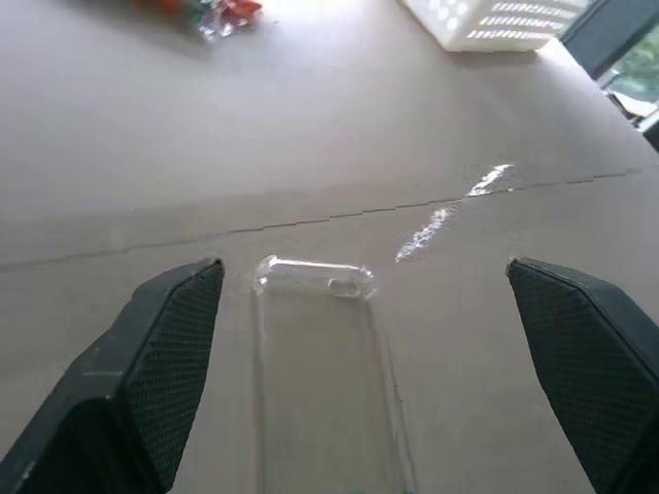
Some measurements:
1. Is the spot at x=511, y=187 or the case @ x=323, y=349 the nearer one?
the case @ x=323, y=349
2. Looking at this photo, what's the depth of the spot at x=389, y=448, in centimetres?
16.7 centimetres
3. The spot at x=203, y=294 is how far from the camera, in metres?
0.088 metres
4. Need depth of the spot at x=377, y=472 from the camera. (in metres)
0.159 metres
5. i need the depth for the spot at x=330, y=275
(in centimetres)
20.0 centimetres
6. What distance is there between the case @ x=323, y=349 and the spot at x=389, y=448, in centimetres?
4.9 centimetres
